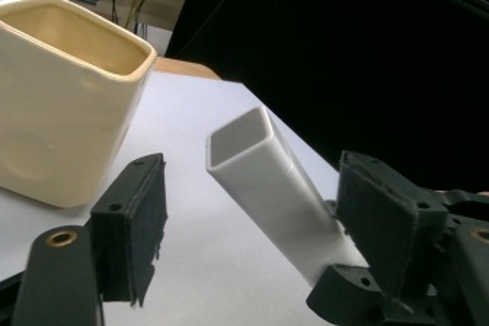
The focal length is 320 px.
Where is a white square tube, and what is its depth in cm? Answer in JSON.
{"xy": [275, 194], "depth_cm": 8.9}
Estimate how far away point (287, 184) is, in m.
0.09
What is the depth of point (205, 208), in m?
0.29
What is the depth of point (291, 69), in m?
1.35
